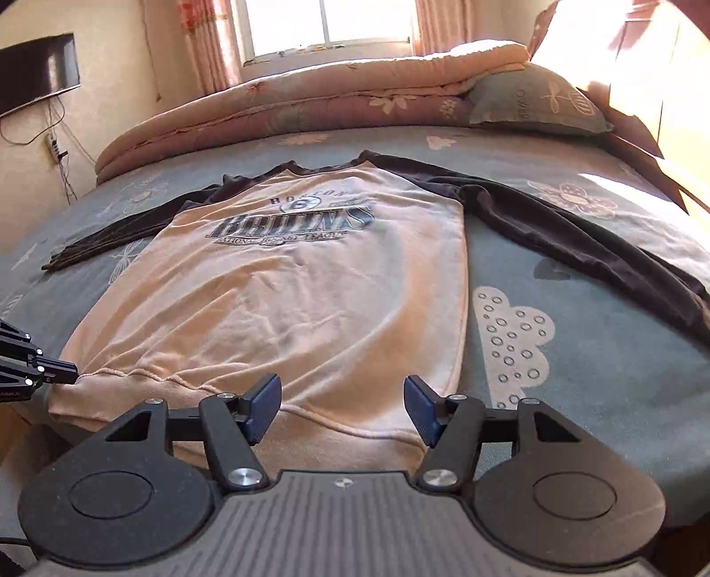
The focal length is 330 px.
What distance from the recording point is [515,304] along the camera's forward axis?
0.258 metres

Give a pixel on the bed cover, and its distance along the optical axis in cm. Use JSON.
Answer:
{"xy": [598, 355], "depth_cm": 20.0}

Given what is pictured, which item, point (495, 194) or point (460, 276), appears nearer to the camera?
point (460, 276)

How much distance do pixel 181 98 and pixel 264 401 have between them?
2.996 meters

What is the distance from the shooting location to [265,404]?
0.104 metres

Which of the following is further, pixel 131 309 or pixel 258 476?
pixel 131 309

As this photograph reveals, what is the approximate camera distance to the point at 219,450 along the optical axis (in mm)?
63

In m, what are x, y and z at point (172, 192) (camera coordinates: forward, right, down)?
(0.665, -0.405, -0.254)

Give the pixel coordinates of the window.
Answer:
(330,22)

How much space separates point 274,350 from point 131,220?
51.9 centimetres

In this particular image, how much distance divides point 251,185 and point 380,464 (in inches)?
21.91

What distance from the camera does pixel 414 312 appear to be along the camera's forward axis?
0.261m

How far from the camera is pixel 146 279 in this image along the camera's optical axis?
0.353 metres

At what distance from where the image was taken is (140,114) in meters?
1.858

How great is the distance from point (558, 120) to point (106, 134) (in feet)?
8.138

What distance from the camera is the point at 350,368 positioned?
0.225 m

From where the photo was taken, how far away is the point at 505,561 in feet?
0.111

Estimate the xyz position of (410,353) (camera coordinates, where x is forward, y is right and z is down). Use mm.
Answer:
(230, 46, 37)

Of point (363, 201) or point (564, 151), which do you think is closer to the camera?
point (363, 201)

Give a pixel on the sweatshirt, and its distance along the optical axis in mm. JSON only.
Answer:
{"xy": [310, 306], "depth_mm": 284}
